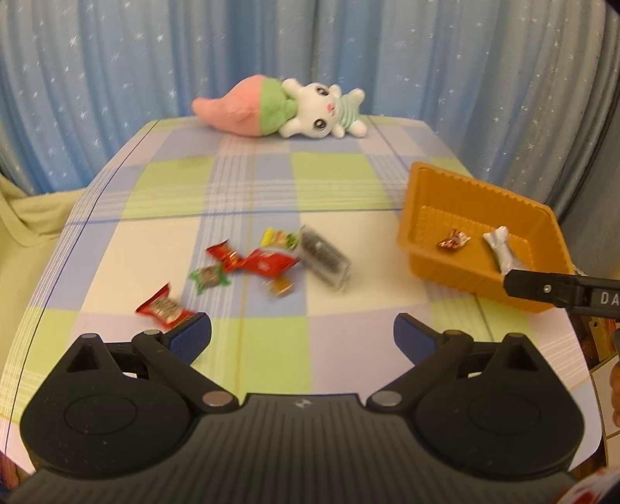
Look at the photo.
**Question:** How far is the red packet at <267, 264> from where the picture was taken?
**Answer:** 32.8 cm

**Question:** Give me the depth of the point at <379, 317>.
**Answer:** 31.1 cm

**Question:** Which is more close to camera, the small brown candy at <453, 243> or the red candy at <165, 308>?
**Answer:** the red candy

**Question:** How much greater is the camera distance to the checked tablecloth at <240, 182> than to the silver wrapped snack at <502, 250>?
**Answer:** 12.5 cm

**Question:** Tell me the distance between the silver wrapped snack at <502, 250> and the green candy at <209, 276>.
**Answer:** 40.2 cm

